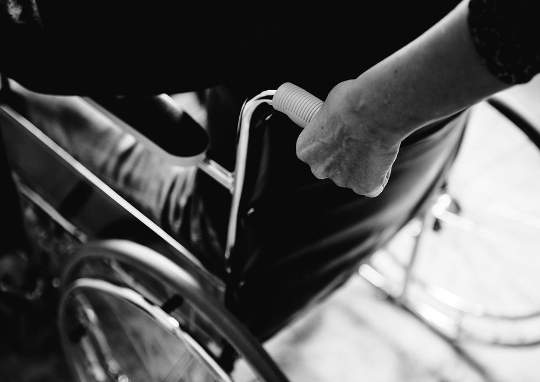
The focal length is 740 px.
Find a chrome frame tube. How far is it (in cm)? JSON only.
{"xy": [242, 166], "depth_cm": 88.3}
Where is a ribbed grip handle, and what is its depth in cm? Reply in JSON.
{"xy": [296, 103], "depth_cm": 76.2}
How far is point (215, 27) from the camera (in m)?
0.811
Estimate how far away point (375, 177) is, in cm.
75.6
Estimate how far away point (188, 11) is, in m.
0.799
